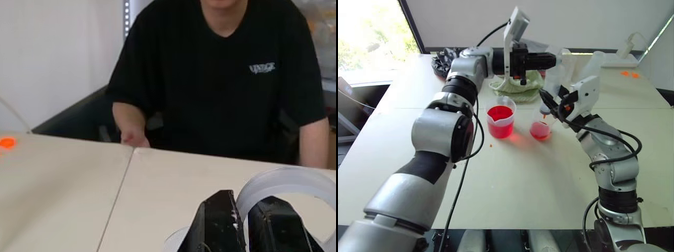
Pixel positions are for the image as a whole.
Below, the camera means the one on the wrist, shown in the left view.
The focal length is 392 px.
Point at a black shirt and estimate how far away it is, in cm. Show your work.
Location: (218, 62)
Opposite edges: (109, 84), (318, 68)
Size in pixels = √((318 - 109)² + (84 - 68)²) = 210 px
Real size ≈ 53.3 cm
Distance from the camera = focal length · real size / size in pixels = 392 · 53.3 / 210 = 99.5 cm
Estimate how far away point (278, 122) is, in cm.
109.2
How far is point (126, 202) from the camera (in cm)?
53.8
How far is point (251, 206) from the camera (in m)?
0.090
